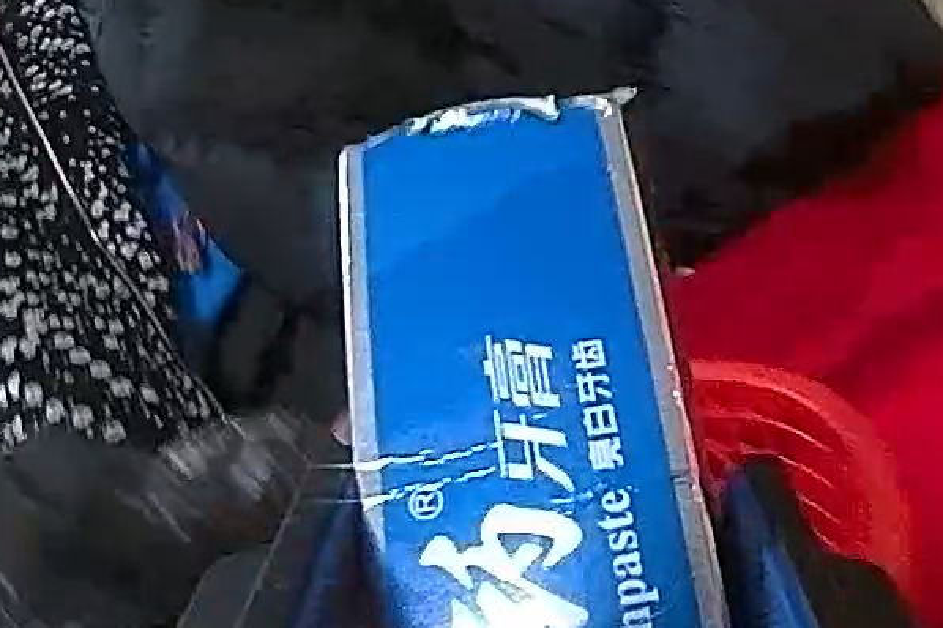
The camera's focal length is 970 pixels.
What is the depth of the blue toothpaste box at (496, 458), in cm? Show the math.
Real size ≈ 3.9 cm
Opposite edges: (356, 471), (692, 441)
Size in pixels = sqrt((692 - 356)^2 + (471 - 441)^2) = 337 px
Depth = focal length * real size / size in pixels = 970 * 3.9 / 337 = 11.2 cm
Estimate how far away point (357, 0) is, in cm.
69.4
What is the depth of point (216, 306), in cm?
58.6
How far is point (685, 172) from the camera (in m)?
0.618
